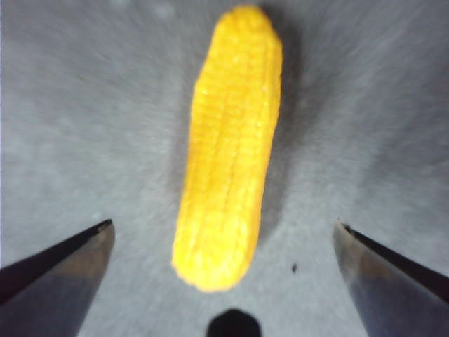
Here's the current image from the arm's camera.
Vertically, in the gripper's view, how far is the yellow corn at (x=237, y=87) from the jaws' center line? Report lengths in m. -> 0.055 up
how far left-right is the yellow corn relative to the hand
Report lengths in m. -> 0.003 to the right
